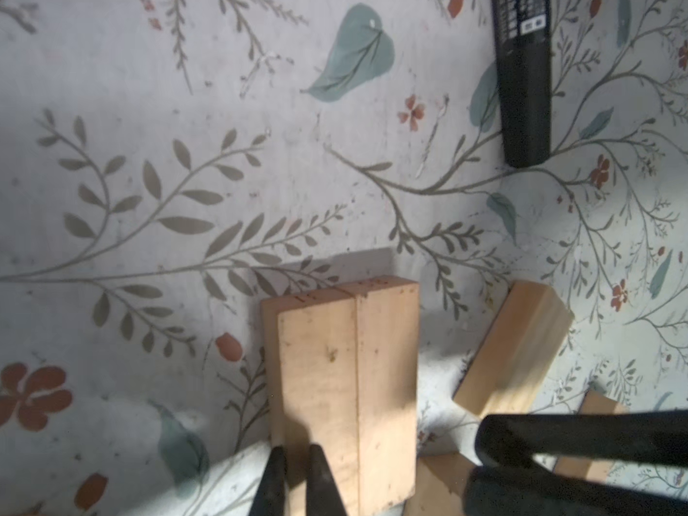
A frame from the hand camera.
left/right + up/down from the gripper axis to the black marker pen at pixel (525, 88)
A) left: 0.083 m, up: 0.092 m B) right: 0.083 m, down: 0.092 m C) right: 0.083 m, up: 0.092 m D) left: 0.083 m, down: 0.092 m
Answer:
C)
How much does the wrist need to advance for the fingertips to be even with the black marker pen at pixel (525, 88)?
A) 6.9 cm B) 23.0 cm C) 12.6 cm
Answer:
A)
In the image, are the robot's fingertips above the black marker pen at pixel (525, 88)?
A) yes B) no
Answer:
B)
